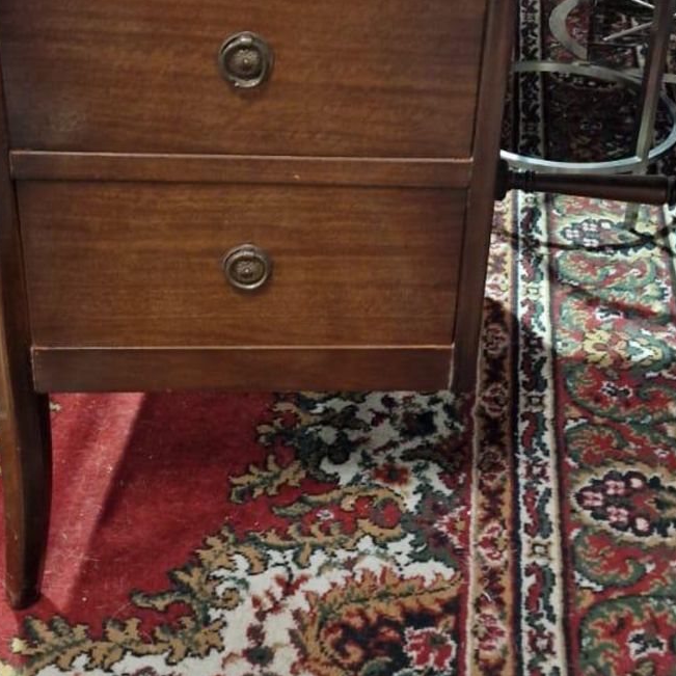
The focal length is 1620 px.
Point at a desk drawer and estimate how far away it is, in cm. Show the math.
Position in the image: (279, 56)
Opposite edges: (1, 44), (479, 59)
Size in the image = √((479 − 1)² + (59 − 44)²) = 478 px
True size ≈ 37.1 cm
Depth = focal length × true size ÷ size in the image = 1620 × 37.1 ÷ 478 = 125.7 cm
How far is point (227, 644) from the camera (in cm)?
149.1
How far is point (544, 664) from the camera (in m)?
1.481
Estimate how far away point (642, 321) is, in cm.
198.0
